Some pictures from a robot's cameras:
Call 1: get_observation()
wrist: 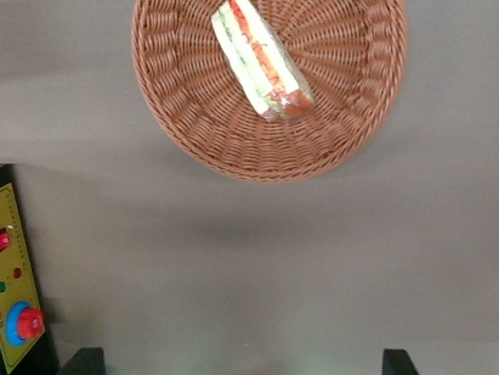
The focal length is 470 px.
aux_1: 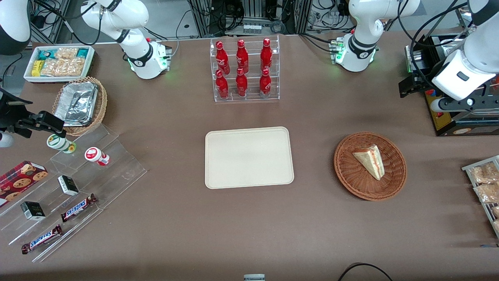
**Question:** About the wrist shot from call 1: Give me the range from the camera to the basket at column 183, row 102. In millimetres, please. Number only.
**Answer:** 568

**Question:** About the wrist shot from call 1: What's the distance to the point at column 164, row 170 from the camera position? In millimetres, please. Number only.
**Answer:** 623

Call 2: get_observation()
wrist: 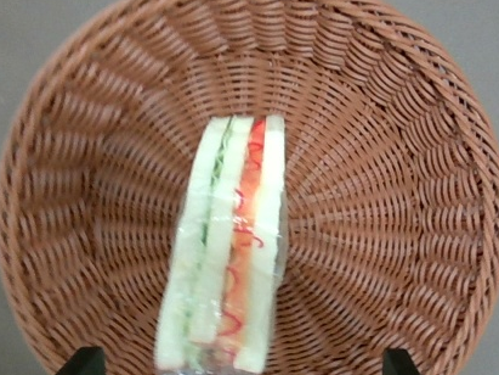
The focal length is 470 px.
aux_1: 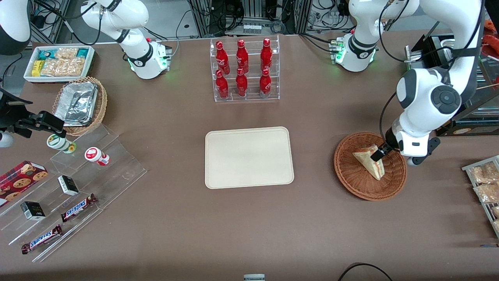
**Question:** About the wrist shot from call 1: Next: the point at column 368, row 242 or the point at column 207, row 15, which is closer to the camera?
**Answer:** point at column 207, row 15

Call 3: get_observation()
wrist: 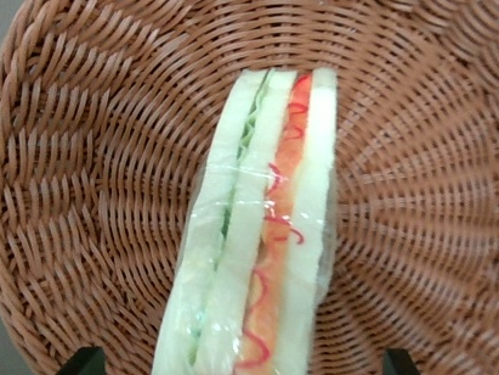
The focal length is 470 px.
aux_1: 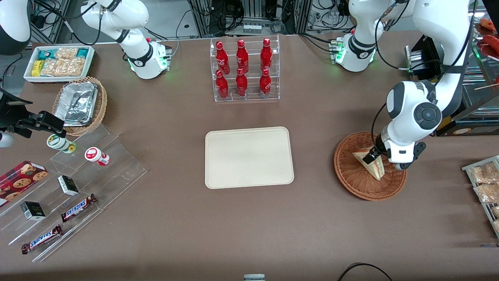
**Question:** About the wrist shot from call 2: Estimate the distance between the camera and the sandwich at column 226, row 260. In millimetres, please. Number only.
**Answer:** 224

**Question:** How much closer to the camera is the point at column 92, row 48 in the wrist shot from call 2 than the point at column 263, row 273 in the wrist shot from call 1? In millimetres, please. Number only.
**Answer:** 394

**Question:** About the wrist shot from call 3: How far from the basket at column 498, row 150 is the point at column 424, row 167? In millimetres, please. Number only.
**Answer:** 40

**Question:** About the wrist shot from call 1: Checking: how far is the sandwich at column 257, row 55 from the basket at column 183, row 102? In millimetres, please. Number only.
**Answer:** 133

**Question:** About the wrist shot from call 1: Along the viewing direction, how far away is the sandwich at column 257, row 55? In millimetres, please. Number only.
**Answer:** 471

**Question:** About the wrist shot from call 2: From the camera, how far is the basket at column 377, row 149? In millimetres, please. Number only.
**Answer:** 299

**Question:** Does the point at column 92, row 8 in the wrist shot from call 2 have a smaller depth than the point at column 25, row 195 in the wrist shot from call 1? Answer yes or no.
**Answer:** yes

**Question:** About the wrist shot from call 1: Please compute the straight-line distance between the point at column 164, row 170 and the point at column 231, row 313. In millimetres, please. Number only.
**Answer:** 229

